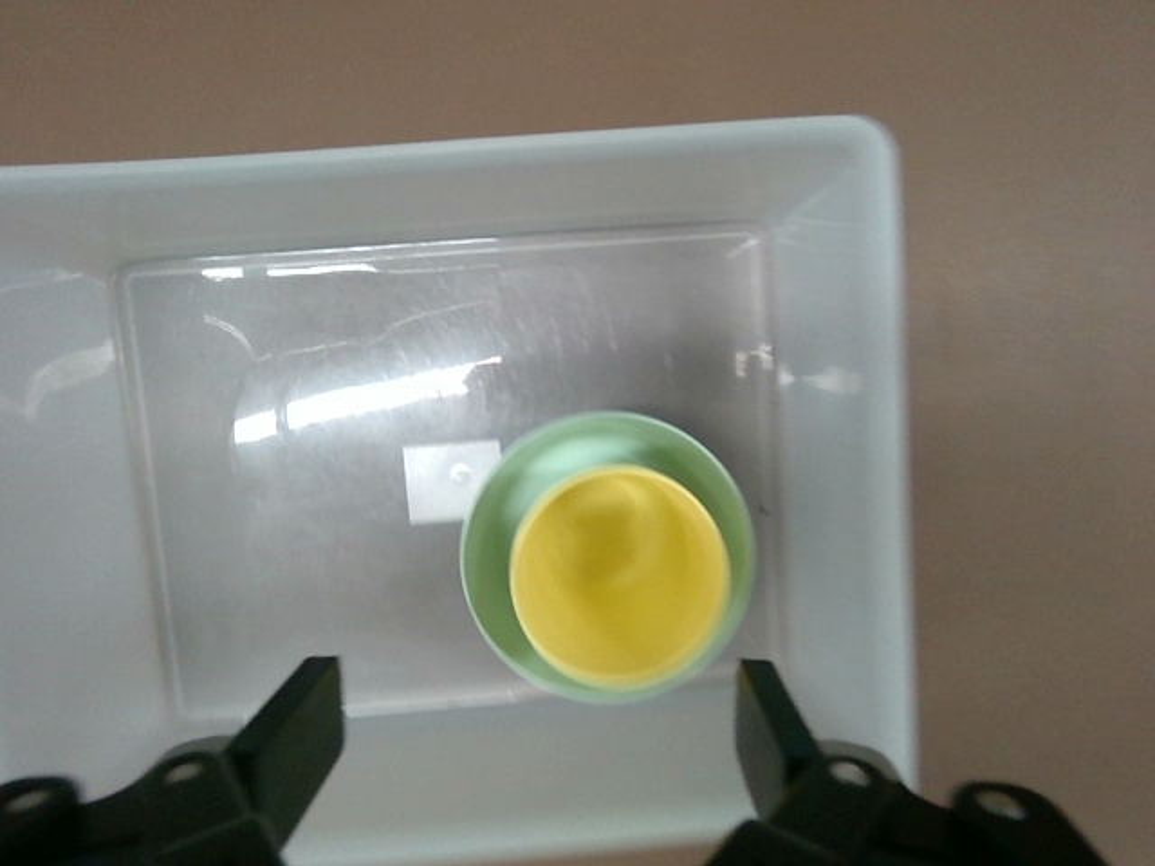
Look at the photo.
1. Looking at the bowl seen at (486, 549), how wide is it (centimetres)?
Approx. 11.3cm.
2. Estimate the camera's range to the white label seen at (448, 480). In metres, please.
Approx. 0.329m.
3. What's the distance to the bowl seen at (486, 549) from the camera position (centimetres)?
Approx. 28.0cm.
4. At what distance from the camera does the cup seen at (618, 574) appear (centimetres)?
Approx. 31.2cm.
